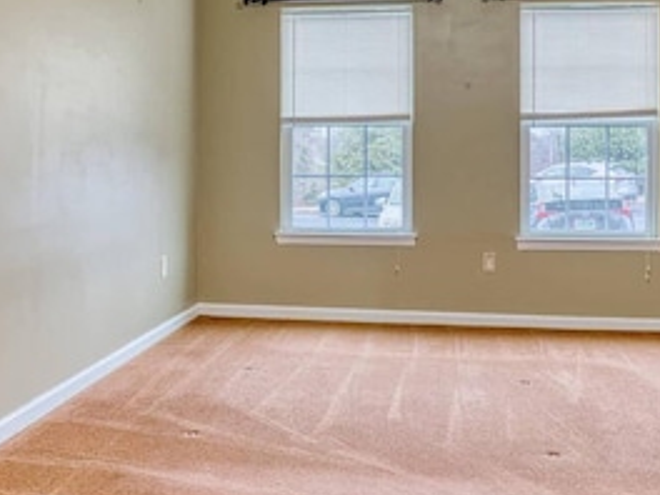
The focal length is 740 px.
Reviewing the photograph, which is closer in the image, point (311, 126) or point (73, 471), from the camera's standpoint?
point (73, 471)

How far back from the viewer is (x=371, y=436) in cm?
315

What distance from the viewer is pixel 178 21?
4.70 m

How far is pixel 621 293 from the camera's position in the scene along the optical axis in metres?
4.99

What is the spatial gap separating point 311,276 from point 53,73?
98.1 inches

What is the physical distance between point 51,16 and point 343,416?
219 cm

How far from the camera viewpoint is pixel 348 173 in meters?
5.11

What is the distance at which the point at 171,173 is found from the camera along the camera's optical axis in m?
4.71

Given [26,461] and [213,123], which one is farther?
[213,123]

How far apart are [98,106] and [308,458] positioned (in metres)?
1.99

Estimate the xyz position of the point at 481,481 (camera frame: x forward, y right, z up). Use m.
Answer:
(2.75, 0.53, -0.81)

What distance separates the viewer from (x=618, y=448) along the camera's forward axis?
3.05 meters

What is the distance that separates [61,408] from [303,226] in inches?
89.0

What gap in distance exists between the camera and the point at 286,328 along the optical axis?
496cm

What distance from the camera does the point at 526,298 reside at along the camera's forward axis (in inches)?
199

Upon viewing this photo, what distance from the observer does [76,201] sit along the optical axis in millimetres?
3464

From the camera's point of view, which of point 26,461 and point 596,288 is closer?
point 26,461

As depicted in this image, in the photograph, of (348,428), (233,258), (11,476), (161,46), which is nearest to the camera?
(11,476)

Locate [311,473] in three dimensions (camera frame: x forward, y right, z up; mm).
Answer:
(2780, -72, -804)

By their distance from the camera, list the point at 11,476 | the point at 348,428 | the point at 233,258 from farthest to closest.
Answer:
the point at 233,258
the point at 348,428
the point at 11,476

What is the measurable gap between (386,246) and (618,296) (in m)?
1.56

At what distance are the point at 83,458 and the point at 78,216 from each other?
117 centimetres

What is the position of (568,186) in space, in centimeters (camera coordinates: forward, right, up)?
(496, 159, 43)
